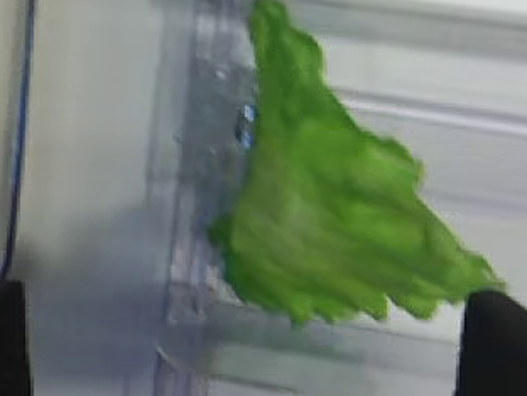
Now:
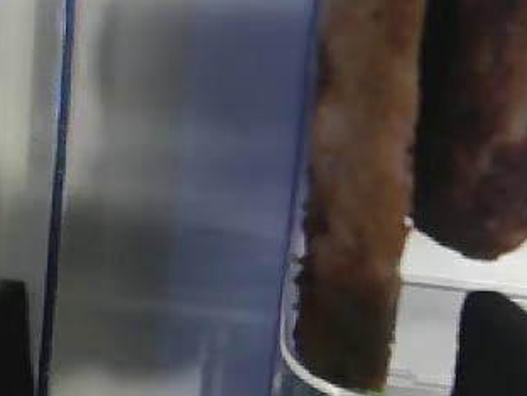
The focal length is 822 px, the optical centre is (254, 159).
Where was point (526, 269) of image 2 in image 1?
out of view
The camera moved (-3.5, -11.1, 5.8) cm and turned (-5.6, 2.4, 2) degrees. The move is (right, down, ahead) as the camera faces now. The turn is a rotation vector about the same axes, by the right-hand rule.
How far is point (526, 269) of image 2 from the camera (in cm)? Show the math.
Same point in image 1: out of view, so can't triangulate
Depth: about 20.8 cm
